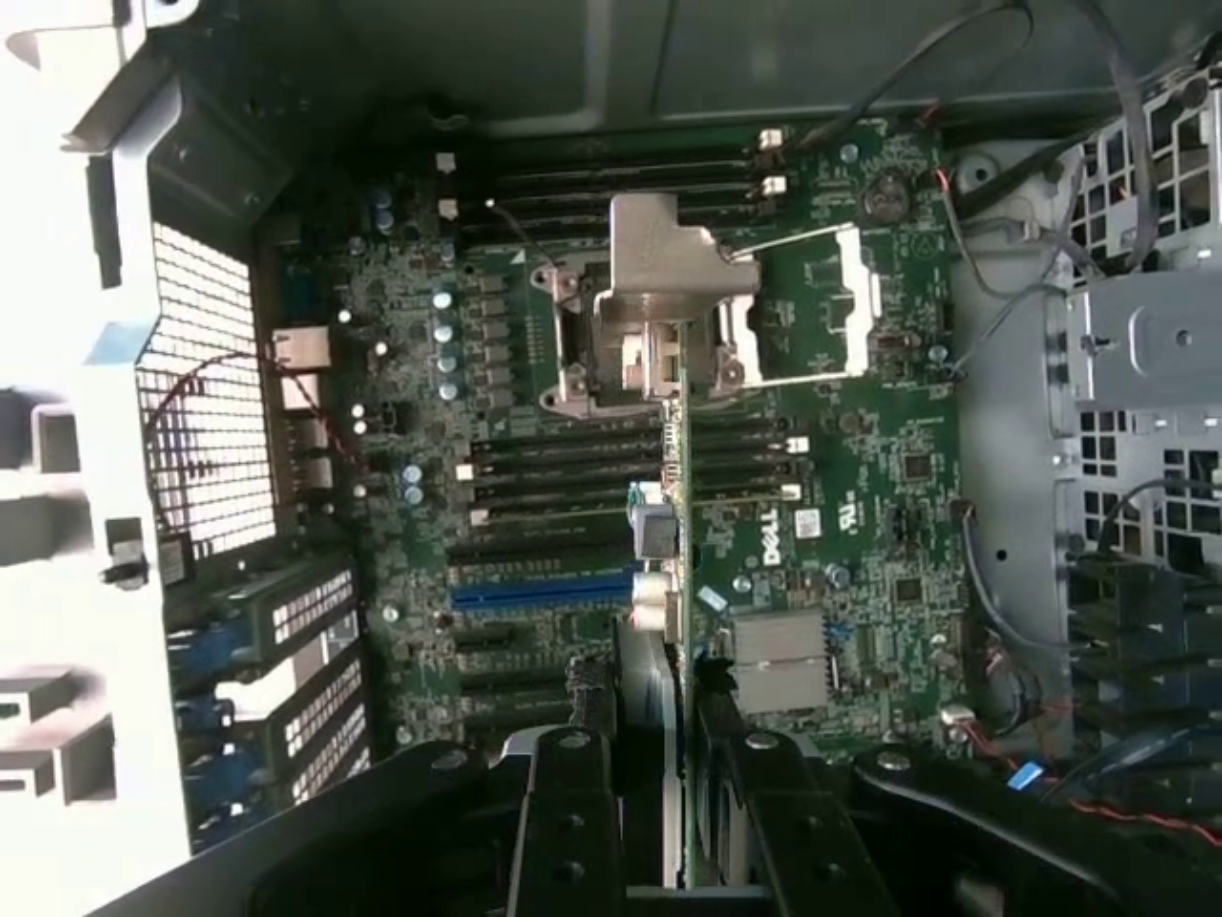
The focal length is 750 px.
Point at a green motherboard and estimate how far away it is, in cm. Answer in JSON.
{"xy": [489, 488], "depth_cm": 34.3}
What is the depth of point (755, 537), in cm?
35.3
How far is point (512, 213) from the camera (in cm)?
34.1
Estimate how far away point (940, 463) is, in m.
0.353
